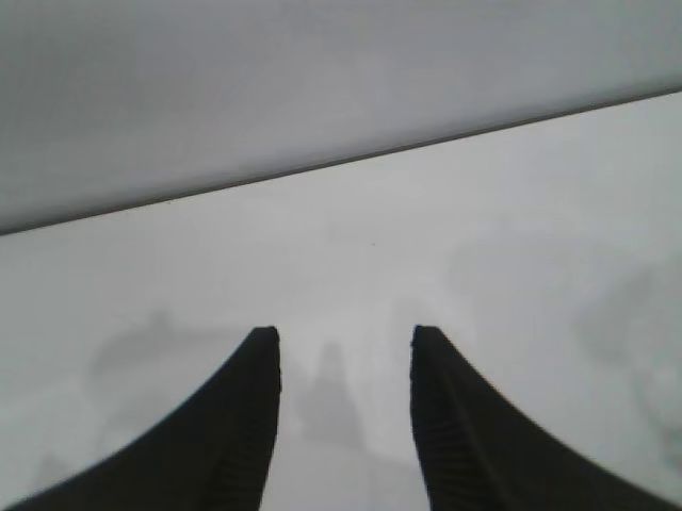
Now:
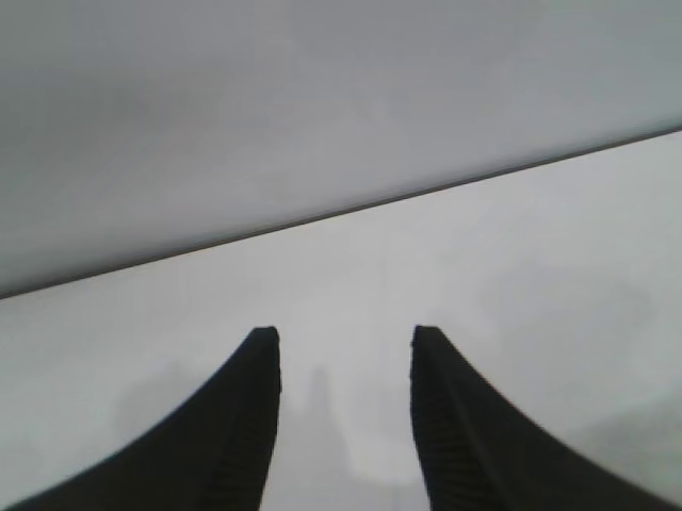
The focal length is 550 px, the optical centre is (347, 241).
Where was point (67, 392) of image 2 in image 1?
[21, 357]
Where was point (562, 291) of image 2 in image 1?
[601, 255]
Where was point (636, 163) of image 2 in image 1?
out of view
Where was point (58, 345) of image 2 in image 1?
[10, 301]
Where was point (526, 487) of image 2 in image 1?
on the gripper
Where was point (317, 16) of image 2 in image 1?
out of view
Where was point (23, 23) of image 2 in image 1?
out of view
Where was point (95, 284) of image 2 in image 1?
[56, 232]
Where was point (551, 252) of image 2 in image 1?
[590, 211]
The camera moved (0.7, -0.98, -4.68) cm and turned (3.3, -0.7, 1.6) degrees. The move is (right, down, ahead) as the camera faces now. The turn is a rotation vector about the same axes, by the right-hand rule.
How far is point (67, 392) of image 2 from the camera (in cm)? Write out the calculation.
Same point in image 1: (21, 357)
Lens distortion: small
Corrected for the turn = (21, 357) rotated by (-3.3, 0.7, -1.6) degrees = (29, 399)
Parallax in x = 29 - 67 = -38 px
Pixels from centre = 29 - 347 = -318 px
Depth = (focal length * move right - pixels from centre * move ahead) / parallax = (550 * 0.7 - (-318) * (-4.68)) / (-38) = (385 - 1488.24) / (-38) = -1103.24 / (-38) = 29.0 cm
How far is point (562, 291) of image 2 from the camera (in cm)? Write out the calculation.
Same point in image 1: (601, 255)
Lens distortion: small
Corrected for the turn = (601, 255) rotated by (-3.3, 0.7, -1.6) degrees = (611, 280)
Parallax in x = 611 - 562 = 49 px
Pixels from centre = 611 - 347 = 264 px
Depth = (focal length * move right - pixels from centre * move ahead) / parallax = (550 * 0.7 - 264 * (-4.68)) / 49 = (385 - (-1235.52)) / 49 = 1620.52 / 49 = 33.1 cm
